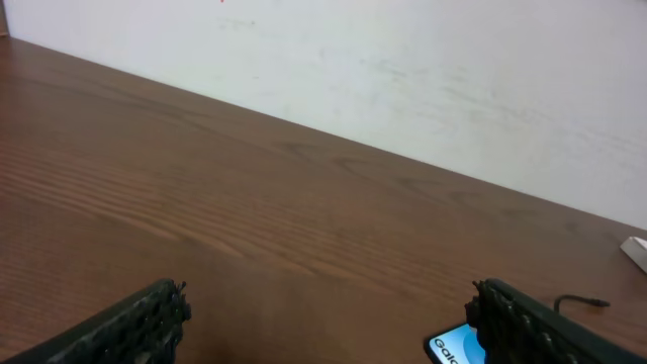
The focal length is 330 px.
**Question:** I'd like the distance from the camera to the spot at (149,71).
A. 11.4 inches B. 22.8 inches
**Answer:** B

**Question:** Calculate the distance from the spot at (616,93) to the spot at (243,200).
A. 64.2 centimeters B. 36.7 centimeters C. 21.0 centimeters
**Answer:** A

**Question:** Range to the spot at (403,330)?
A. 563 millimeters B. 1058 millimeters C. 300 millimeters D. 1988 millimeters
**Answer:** C

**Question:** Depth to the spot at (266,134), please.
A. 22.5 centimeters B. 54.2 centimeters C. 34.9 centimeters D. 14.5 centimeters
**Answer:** B

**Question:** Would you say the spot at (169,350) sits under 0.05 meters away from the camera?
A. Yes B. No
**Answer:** B

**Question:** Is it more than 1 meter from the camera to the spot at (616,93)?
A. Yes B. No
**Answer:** B

